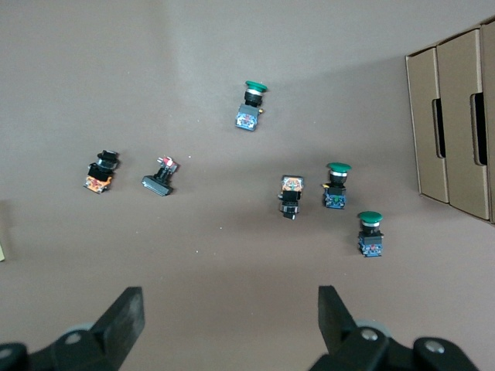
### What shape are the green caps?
The green caps are round.

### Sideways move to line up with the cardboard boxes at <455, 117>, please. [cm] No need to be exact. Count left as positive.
-29

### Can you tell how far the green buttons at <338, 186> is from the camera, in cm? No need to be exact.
52

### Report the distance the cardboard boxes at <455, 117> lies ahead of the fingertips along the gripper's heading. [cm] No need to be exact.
25

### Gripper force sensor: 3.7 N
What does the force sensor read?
The gripper force sensor reads 3.7 N.

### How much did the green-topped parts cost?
Can't tell from the photo.

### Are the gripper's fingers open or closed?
Open.

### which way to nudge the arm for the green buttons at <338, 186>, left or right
right

